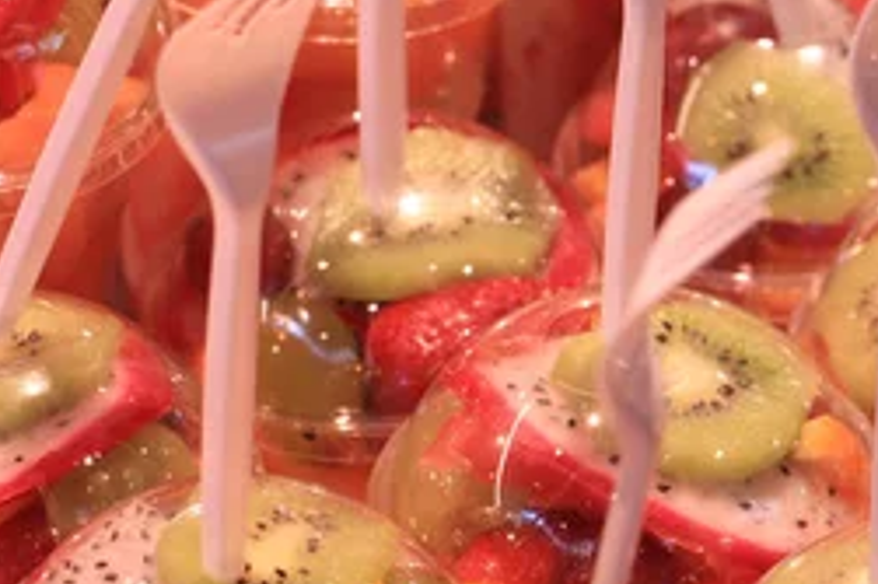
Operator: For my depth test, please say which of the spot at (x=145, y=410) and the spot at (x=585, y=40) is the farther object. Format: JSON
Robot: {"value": "spot at (x=585, y=40)"}
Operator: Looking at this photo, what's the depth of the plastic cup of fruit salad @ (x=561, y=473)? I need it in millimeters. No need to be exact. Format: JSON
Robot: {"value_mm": 907}
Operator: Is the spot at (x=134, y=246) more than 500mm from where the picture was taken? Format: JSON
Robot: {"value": true}
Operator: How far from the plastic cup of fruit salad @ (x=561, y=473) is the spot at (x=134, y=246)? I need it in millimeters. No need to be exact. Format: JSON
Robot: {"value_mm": 177}
